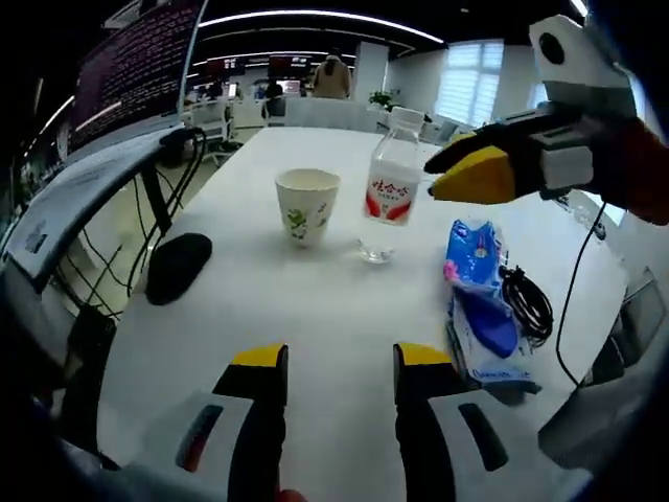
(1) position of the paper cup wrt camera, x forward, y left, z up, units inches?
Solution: (8.4, 1.3, 2.3)
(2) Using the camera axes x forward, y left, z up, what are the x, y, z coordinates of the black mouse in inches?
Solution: (7.5, 6.9, -0.5)
